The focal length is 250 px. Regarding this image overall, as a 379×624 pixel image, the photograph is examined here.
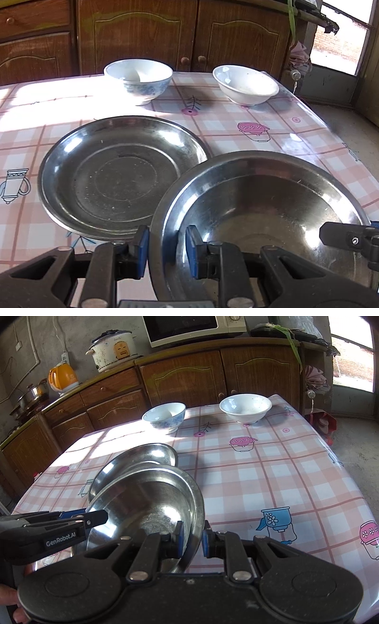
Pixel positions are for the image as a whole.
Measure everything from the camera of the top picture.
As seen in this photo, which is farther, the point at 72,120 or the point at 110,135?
the point at 72,120

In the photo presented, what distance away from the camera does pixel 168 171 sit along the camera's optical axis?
320mm

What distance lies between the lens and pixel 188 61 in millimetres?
785

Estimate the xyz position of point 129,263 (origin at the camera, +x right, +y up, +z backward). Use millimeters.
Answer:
(-25, -46, -95)

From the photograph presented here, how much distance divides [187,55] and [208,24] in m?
0.132

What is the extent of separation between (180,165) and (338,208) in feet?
0.676

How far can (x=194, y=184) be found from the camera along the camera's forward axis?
0.575 ft

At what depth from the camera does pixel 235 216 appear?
0.634ft

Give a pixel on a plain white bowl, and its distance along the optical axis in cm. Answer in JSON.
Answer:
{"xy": [246, 84], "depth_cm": 58.2}

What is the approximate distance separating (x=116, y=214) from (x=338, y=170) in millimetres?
373

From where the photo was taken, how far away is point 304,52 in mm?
1057

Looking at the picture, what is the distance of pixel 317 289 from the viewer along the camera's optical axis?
59mm

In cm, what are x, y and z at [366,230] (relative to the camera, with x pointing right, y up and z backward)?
(11.8, -4.7, -12.7)

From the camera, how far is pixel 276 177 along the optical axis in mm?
195

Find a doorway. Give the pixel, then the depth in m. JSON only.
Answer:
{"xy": [346, 8], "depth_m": 1.462}

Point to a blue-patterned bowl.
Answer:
(138,79)

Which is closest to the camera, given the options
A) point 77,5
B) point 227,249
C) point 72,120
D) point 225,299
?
point 225,299

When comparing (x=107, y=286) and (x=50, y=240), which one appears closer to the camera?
(x=107, y=286)

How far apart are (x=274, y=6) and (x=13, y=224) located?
93.3cm

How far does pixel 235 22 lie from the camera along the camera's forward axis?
75.3 centimetres
